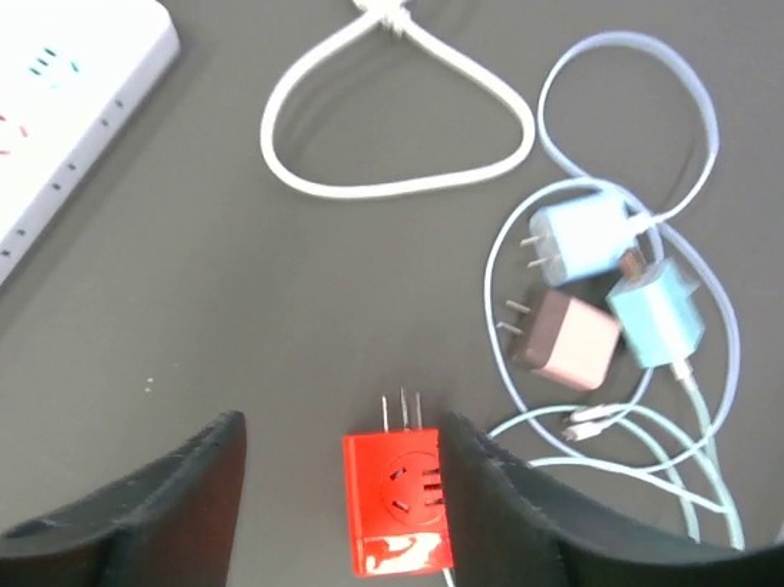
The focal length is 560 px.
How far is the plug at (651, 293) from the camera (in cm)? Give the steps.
Actual span ≈ 6.3 cm
Edge pixels: (631, 250), (683, 360)
Span in the image = √((683 - 631)² + (360 - 250)²) = 122 px
Distance = focal length × actual span / span in the image = 560 × 6.3 / 122 = 28.9 cm
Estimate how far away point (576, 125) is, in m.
0.332
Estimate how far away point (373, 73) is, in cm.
32.5
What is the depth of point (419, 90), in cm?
32.6
